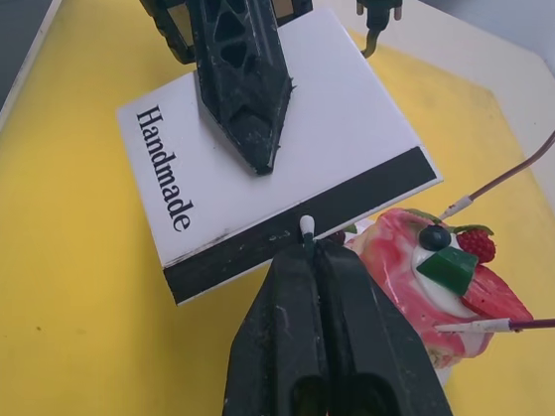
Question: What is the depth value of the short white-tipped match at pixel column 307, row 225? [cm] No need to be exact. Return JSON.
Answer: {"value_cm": 11}

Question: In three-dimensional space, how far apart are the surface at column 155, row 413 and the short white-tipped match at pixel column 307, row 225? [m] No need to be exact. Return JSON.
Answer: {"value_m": 0.13}

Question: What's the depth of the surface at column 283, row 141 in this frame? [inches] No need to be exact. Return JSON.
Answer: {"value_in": 5}

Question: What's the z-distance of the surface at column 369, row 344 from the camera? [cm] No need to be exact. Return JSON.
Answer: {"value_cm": 6}

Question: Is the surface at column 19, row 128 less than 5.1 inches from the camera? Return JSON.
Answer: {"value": false}

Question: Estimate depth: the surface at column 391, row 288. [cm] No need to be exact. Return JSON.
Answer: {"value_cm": 18}

